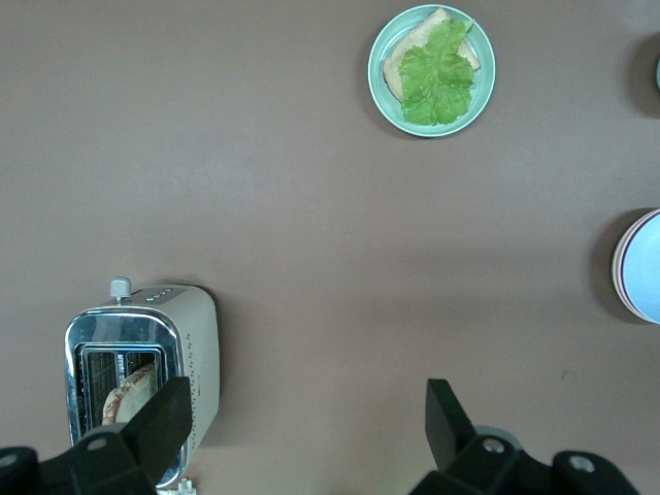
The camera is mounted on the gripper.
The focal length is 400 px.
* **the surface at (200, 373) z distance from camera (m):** 0.586
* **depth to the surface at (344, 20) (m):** 0.633
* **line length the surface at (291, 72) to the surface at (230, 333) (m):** 0.447
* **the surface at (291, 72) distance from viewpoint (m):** 0.642
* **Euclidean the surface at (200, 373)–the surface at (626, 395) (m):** 0.728
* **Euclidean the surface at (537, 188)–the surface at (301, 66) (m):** 0.437
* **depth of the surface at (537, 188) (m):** 0.662
